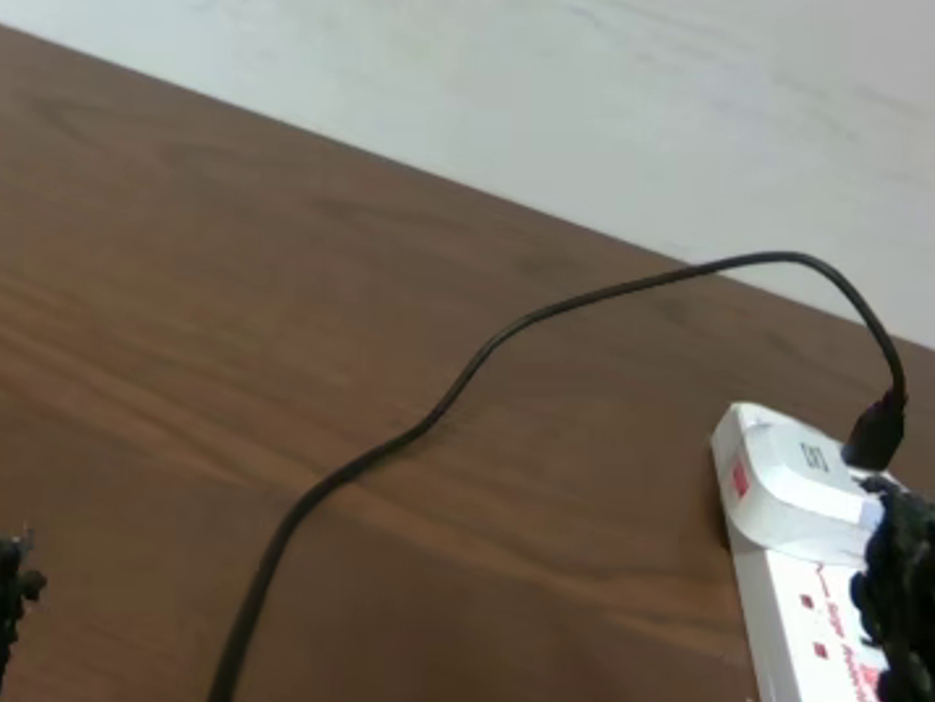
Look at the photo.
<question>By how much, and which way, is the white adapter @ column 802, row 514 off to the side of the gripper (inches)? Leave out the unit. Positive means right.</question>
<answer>5.7</answer>
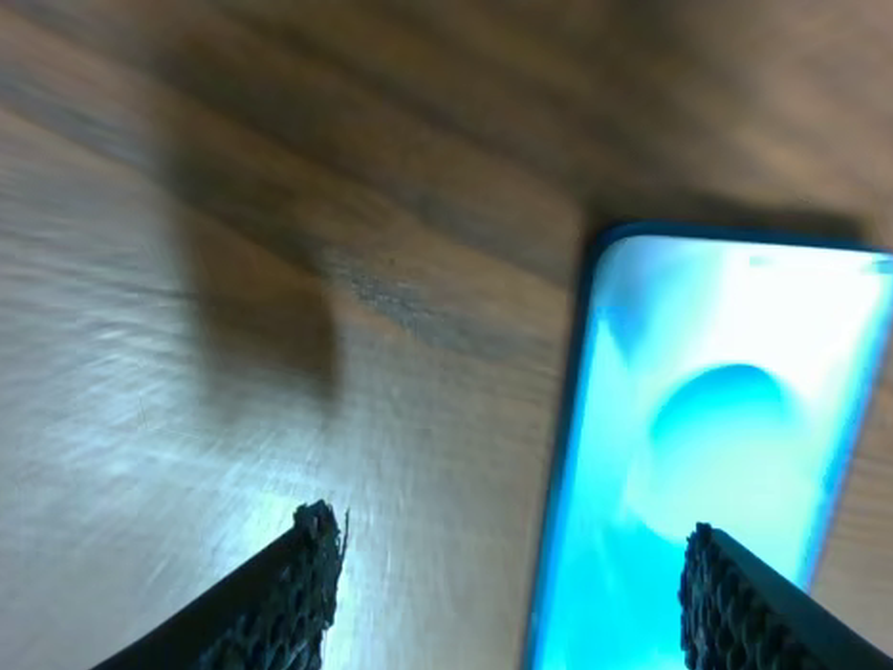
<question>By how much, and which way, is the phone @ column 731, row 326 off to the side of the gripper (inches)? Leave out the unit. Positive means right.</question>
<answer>1.9</answer>
